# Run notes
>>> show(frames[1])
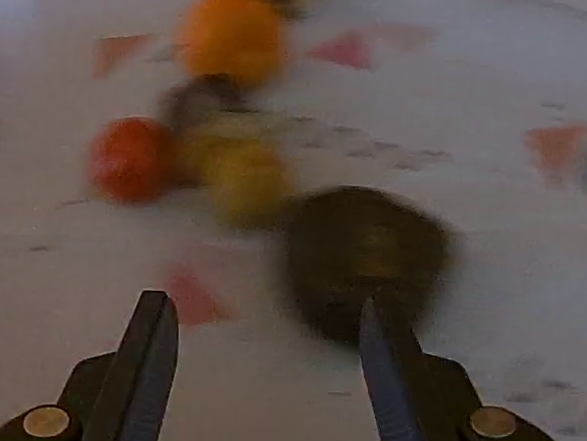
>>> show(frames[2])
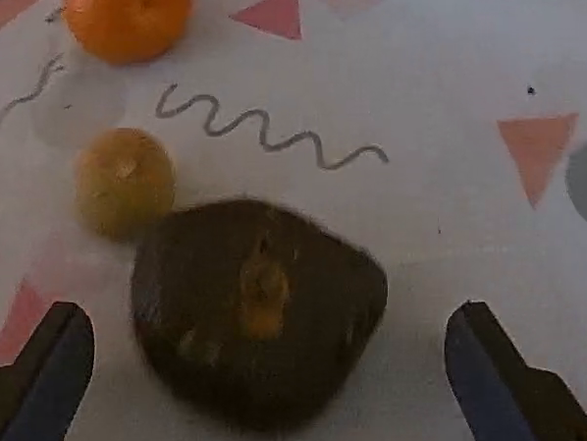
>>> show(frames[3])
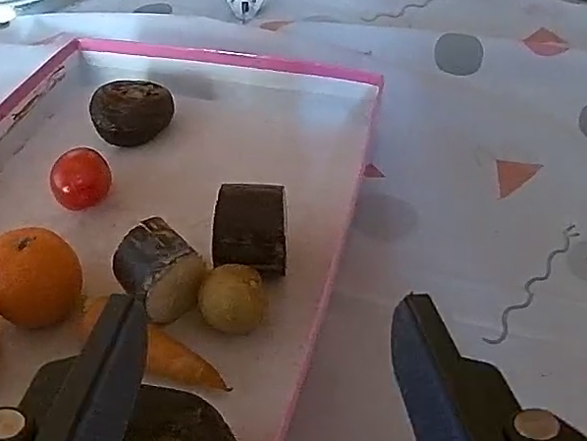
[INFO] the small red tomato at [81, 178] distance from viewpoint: 26.0 cm.
